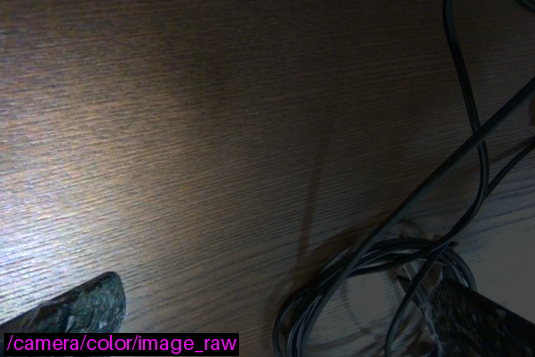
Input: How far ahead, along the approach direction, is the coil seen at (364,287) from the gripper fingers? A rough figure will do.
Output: Around 7 centimeters
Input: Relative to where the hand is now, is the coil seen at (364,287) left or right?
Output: Right
